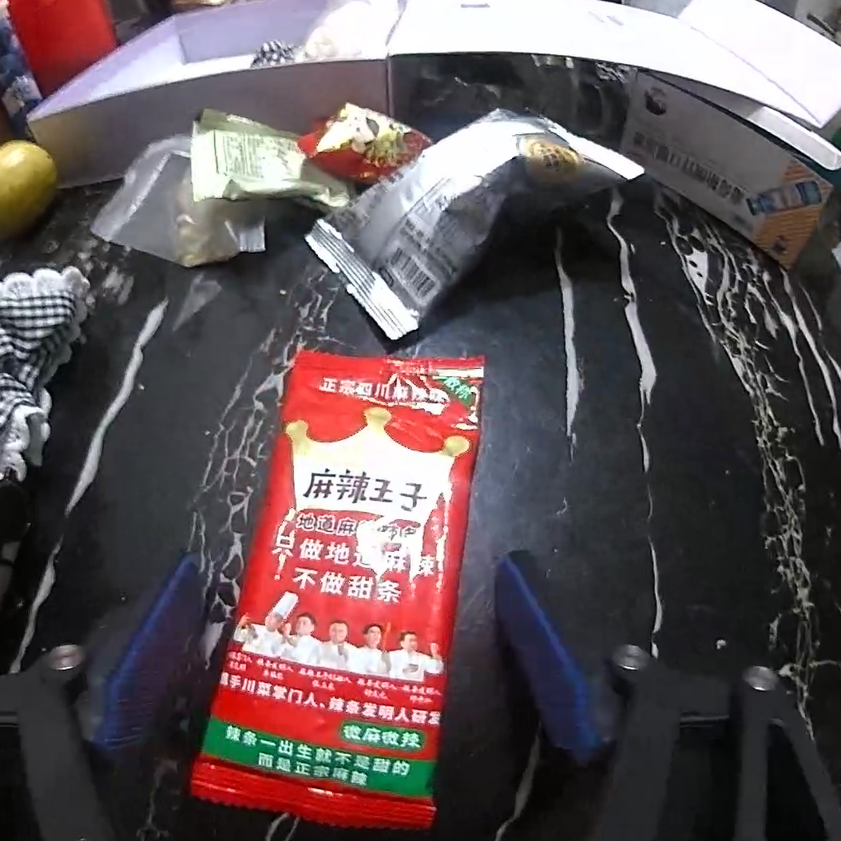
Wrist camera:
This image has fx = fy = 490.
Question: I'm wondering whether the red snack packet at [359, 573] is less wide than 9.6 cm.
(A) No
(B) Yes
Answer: B

